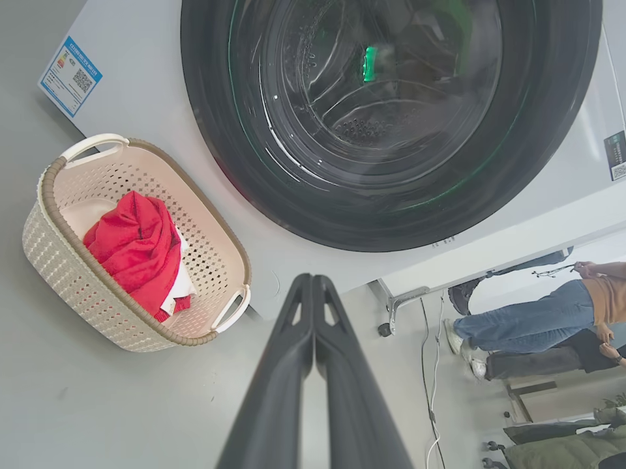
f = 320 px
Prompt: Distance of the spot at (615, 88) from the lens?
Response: 0.355 metres

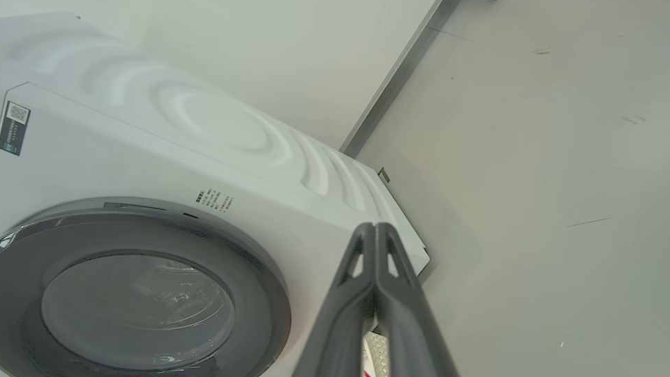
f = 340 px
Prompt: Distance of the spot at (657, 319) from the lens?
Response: 0.338 metres

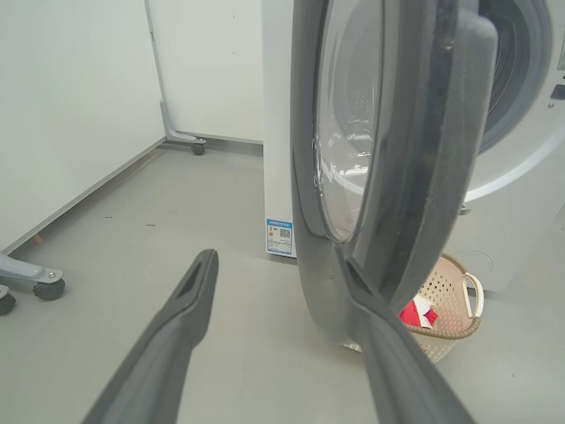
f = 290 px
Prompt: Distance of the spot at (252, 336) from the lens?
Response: 0.542 metres

